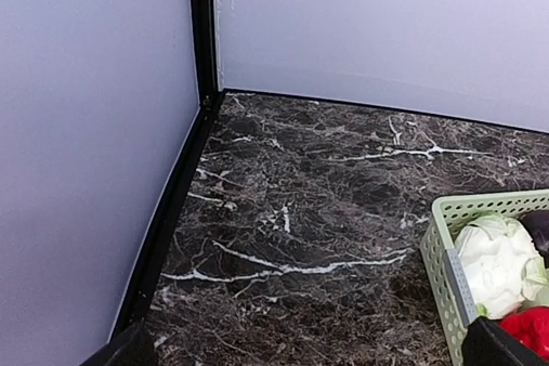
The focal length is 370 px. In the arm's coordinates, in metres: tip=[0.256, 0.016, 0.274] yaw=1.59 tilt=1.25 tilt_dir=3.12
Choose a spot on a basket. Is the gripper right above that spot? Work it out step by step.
Basket: pixel (453, 212)
Where the gripper would land: below the picture
Offset right in the picture: about 0.189 m
Offset up in the picture: about 0.210 m
Picture right, in the arm's axes = (cos(yaw), sin(yaw)) = (cos(1.59), sin(1.59)) = (-0.019, 1.000)
Picture up, in the arm's axes = (-sin(yaw), cos(yaw)) = (-1.000, -0.019)
Move = offset right * picture right + offset up * picture up = 0.189 * (-0.019, 1.000) + 0.210 * (-1.000, -0.019) = (-0.214, 0.185) m
Goal = tip + move = (0.256, 0.016) + (-0.214, 0.185) = (0.042, 0.201) m
Length of the move = sqrt((-0.214)^2 + 0.185^2) = 0.283 m
Lined up (within 0.02 m)? 0.283 >= 0.02, so no
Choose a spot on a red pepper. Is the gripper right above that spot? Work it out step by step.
Red pepper: pixel (541, 327)
Where the gripper would land: below the picture
Offset right in the picture: about 0.251 m
Offset up in the picture: about 0.058 m
Picture right, in the arm's axes = (cos(yaw), sin(yaw)) = (cos(1.59), sin(1.59)) = (-0.019, 1.000)
Picture up, in the arm's axes = (-sin(yaw), cos(yaw)) = (-1.000, -0.019)
Move = offset right * picture right + offset up * picture up = 0.251 * (-0.019, 1.000) + 0.058 * (-1.000, -0.019) = (-0.063, 0.250) m
Goal = tip + move = (0.256, 0.016) + (-0.063, 0.250) = (0.193, 0.266) m
Length of the move = sqrt((-0.063)^2 + 0.250^2) = 0.258 m
Lined up (within 0.02 m)? 0.258 >= 0.02, so no
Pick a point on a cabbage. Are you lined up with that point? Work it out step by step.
Cabbage: pixel (502, 264)
Where the gripper would land: below the picture
Offset right in the picture: about 0.222 m
Offset up in the picture: about 0.132 m
Picture right, in the arm's axes = (cos(yaw), sin(yaw)) = (cos(1.59), sin(1.59)) = (-0.019, 1.000)
Picture up, in the arm's axes = (-sin(yaw), cos(yaw)) = (-1.000, -0.019)
Move = offset right * picture right + offset up * picture up = 0.222 * (-0.019, 1.000) + 0.132 * (-1.000, -0.019) = (-0.136, 0.219) m
Goal = tip + move = (0.256, 0.016) + (-0.136, 0.219) = (0.120, 0.235) m
Length of the move = sqrt((-0.136)^2 + 0.219^2) = 0.258 m
Lined up (within 0.02 m)? 0.258 >= 0.02, so no
